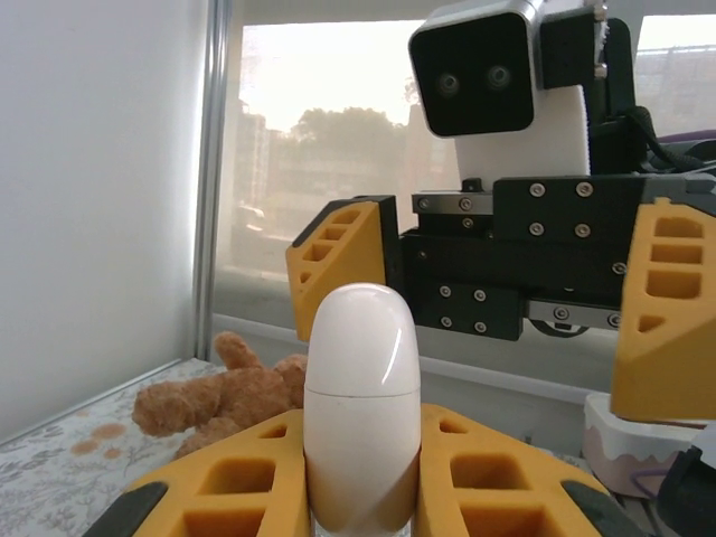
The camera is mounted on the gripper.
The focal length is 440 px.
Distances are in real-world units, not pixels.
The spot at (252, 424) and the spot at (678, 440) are 52.7 cm apart.
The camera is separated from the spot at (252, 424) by 56.2 cm.
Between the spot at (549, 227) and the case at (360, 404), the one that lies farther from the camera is the spot at (549, 227).
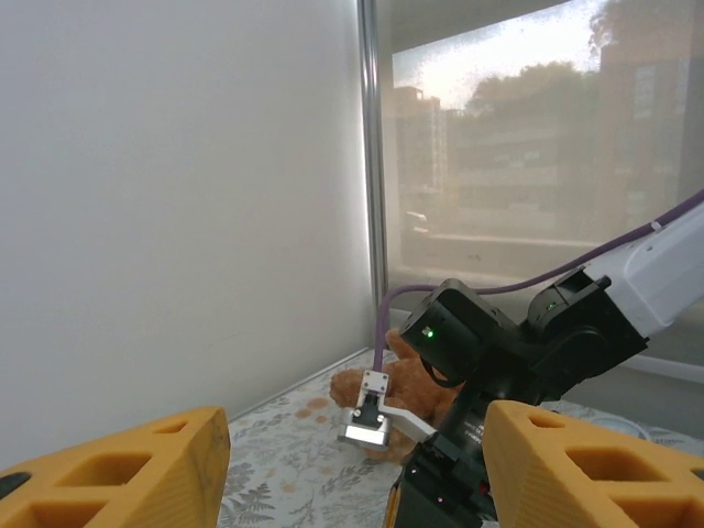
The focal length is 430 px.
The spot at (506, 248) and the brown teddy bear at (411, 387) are 37.3 cm apart.
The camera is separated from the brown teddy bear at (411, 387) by 69.8 cm.
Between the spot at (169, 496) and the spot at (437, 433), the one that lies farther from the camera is the spot at (437, 433).
